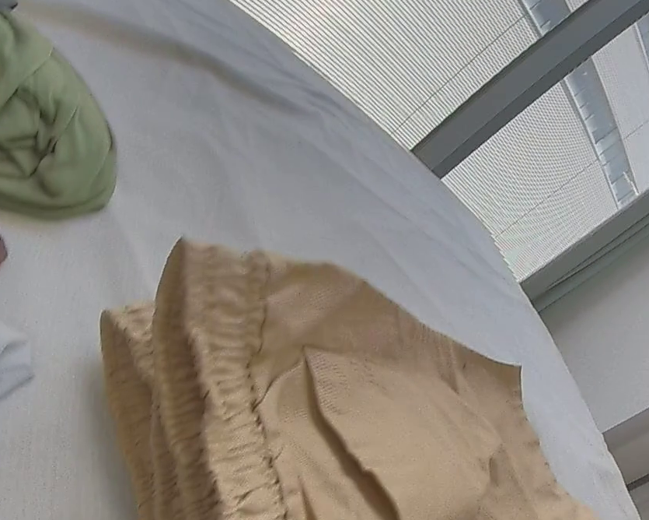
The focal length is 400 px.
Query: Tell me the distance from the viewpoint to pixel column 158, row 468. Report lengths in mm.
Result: 112 millimeters
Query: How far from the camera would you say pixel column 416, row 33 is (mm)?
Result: 1230 millimeters
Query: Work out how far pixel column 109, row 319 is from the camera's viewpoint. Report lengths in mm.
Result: 140 millimeters
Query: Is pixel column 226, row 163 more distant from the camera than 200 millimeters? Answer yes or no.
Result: yes
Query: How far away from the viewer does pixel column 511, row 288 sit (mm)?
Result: 1105 millimeters
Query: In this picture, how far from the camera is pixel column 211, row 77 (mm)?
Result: 435 millimeters
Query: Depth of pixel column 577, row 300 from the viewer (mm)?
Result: 1876 millimeters
